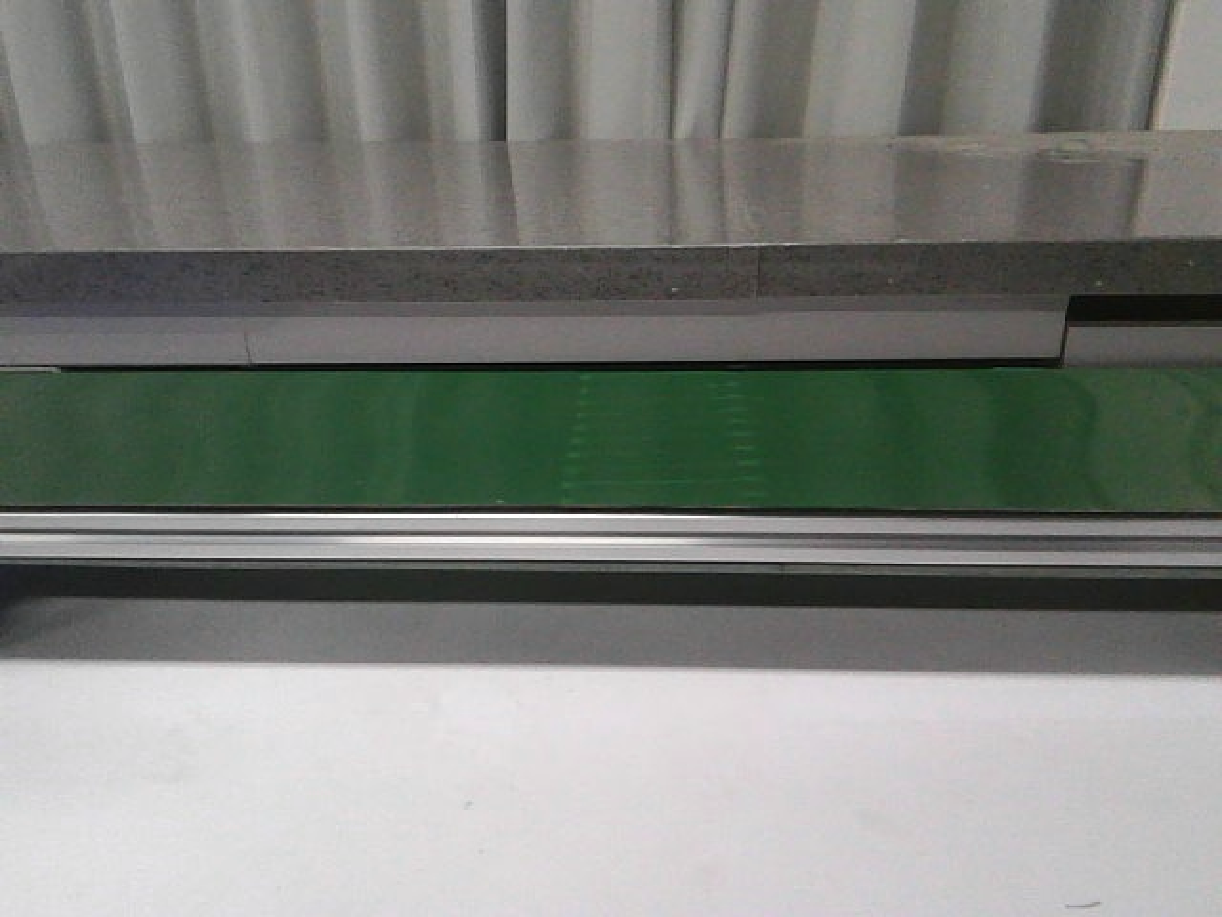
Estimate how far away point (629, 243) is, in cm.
64.6
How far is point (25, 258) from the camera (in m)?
0.664
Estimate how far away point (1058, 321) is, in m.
0.675
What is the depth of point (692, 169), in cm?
122.8
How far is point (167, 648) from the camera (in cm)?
39.1
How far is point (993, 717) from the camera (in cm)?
34.4
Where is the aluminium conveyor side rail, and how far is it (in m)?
(482, 539), 0.367 m
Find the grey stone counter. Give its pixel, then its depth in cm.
(1133, 214), 120.8 cm
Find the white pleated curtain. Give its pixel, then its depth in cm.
(73, 71), 127.0 cm
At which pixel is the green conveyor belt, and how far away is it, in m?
(976, 440), 0.404 m
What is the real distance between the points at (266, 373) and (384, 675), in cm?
19.5
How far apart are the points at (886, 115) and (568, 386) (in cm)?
92.4
